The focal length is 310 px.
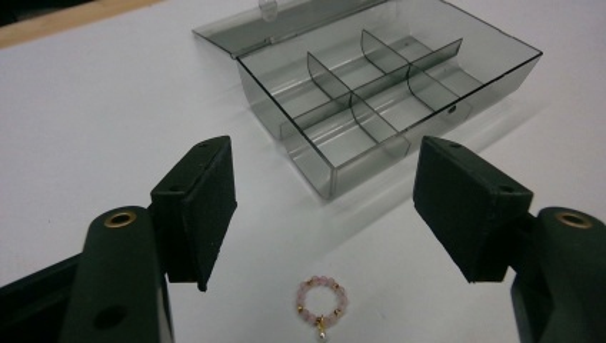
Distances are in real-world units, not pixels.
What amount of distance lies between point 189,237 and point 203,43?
0.29m

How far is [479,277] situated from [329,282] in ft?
0.34

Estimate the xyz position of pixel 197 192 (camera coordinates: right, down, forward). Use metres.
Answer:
(-0.026, 0.005, 0.076)

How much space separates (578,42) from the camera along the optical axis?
29.8cm

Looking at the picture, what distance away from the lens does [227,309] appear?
0.17 metres

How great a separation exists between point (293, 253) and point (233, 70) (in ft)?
0.61

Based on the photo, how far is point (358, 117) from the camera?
240 millimetres

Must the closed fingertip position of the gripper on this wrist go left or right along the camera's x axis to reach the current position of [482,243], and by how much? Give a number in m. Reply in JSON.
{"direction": "right", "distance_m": 0.041}

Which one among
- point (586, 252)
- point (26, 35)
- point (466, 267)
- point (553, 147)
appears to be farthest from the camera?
point (26, 35)

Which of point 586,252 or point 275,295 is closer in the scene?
point 586,252

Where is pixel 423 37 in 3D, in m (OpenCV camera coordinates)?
(0.116, -0.129, 0.297)

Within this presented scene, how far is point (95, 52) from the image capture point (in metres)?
0.32

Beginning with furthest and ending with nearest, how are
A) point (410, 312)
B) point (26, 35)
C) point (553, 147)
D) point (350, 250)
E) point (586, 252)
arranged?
point (26, 35) → point (553, 147) → point (350, 250) → point (410, 312) → point (586, 252)

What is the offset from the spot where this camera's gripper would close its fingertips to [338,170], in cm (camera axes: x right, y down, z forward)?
(1.4, 0.4, 5.8)

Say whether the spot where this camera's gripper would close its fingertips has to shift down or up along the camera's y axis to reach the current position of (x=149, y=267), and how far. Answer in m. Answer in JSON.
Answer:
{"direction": "down", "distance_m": 0.023}

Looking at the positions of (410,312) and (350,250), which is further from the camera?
(350,250)

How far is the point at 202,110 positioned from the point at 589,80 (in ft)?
1.09

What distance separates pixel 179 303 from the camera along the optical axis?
0.17 metres

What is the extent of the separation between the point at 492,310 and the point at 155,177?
226 millimetres

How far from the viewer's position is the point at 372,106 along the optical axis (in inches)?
9.70

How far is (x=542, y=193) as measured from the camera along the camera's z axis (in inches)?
8.01

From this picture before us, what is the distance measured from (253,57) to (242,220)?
0.12m

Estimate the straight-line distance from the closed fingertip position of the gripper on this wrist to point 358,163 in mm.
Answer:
73

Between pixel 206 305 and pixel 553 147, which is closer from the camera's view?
pixel 206 305

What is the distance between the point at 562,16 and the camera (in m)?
0.32

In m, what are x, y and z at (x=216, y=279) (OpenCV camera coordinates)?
(-0.050, 0.062, 0.179)

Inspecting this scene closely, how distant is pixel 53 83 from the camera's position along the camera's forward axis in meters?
0.29
